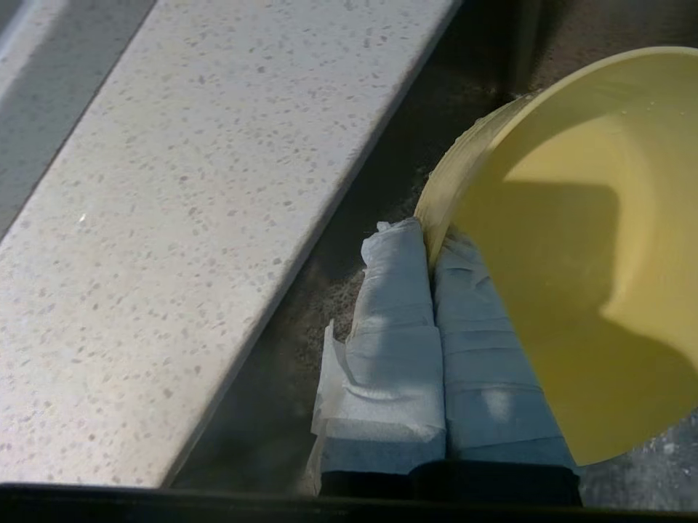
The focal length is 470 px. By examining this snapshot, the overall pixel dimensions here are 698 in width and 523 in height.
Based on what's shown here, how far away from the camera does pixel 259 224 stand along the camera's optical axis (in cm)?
24.1

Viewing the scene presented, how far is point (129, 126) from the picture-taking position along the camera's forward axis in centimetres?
26.3

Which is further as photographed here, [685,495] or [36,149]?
[685,495]

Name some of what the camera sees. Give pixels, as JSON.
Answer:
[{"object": "pale-yellow bowl", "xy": [638, 240]}]

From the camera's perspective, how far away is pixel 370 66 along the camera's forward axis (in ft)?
0.80

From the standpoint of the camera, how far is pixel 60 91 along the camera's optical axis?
256mm

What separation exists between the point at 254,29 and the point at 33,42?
108mm

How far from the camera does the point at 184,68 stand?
10.32 inches

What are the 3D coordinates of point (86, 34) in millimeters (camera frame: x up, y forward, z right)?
(120, 254, -138)

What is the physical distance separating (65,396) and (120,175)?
117mm

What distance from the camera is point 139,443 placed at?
0.23 metres

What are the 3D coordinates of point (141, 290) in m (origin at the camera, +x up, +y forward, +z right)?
(-0.015, 0.246, -0.106)

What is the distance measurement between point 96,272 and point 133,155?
0.214ft

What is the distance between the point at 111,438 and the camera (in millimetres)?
235

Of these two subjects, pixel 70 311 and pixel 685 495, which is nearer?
pixel 70 311

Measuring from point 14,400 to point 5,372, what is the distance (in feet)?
0.05

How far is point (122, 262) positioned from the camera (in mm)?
251

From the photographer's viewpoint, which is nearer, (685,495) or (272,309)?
(272,309)
